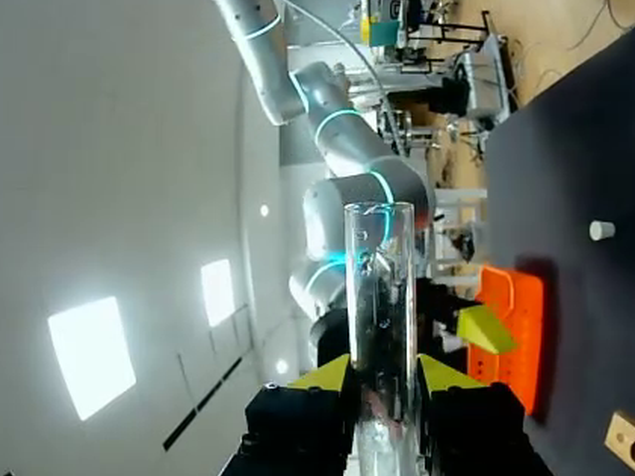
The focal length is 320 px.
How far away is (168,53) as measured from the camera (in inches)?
89.30

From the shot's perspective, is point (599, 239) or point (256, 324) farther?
point (256, 324)

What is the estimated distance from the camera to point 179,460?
6.352 ft

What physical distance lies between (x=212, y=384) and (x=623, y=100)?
3318 millimetres

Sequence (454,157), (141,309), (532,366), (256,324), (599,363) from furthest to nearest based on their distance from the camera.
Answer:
(256,324) > (454,157) > (141,309) > (532,366) > (599,363)

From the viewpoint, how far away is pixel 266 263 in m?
4.58

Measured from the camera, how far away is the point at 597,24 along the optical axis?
744 mm

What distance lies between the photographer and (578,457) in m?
0.26

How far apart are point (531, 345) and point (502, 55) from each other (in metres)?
2.23

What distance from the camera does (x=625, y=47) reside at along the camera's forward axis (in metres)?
0.17

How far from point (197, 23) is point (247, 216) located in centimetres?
239.8

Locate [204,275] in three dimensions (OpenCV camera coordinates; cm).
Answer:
(-109.0, 35.3, 294.0)

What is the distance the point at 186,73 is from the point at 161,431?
3.03 meters

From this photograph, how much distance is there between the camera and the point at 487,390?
0.08 m

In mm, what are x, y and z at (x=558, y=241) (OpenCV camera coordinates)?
(347, 5, 372)

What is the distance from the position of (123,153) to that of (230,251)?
1.95 metres

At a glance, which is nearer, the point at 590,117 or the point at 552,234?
the point at 590,117

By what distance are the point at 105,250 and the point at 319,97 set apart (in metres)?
1.82

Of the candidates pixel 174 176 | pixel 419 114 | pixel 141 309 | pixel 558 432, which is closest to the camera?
pixel 558 432

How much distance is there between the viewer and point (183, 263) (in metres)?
2.67

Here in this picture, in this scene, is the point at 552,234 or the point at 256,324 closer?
the point at 552,234

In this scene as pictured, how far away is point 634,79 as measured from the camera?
17.0 cm

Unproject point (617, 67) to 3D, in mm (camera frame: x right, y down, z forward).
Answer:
(305, -190, 190)
